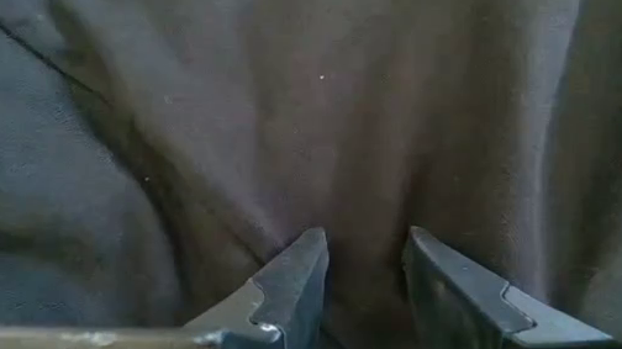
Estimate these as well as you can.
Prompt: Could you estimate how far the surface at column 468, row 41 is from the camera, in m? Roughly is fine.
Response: 0.11 metres or so.

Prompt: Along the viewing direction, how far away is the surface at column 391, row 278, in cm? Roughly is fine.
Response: Depth: 11 centimetres.

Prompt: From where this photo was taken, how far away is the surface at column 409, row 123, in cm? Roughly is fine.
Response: I'd estimate 11 centimetres.

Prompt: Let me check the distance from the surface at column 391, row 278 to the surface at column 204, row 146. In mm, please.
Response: Around 62 millimetres, point to point.

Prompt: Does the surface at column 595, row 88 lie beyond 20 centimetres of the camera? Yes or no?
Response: No

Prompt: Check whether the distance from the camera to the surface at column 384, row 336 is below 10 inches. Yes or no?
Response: Yes

